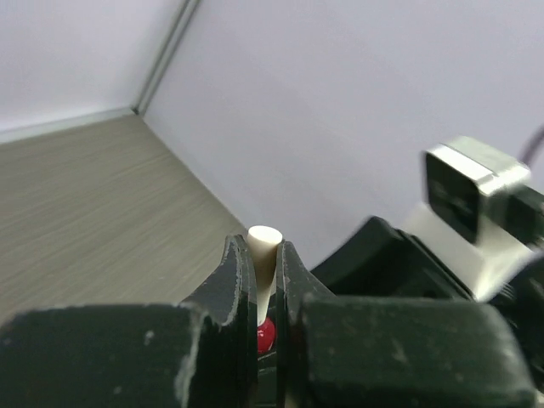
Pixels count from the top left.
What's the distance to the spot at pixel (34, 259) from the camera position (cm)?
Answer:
52.8 centimetres
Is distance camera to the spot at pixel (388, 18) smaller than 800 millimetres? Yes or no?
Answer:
yes
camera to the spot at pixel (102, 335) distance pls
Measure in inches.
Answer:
1.3 inches
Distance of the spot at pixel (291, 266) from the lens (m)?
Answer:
0.108 metres
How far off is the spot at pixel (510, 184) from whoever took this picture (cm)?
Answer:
14.0 centimetres
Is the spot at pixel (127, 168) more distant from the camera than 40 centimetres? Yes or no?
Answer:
yes
